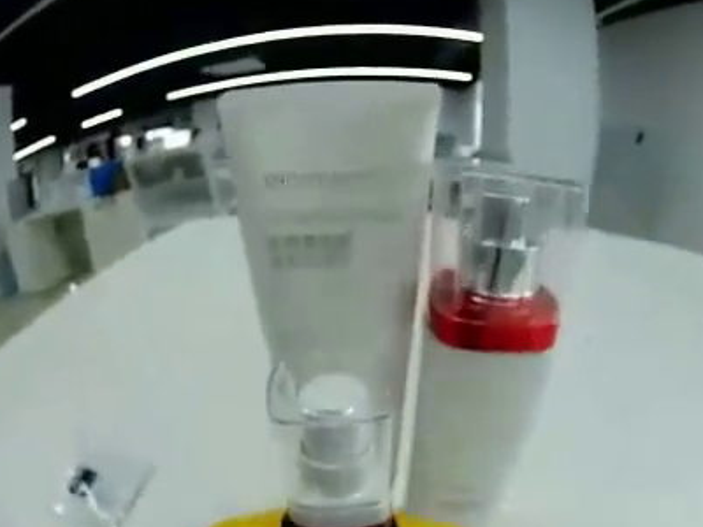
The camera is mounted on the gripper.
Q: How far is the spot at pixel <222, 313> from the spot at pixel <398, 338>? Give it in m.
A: roughly 0.315 m
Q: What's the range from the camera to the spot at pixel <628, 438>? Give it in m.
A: It's about 0.189 m away.
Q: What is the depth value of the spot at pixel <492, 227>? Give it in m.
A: The spot at pixel <492, 227> sits about 0.093 m away.
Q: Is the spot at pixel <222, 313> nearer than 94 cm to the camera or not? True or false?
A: true
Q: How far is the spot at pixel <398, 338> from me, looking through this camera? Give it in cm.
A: Approximately 10.6 cm.
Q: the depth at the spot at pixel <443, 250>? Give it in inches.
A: Approximately 3.9 in.
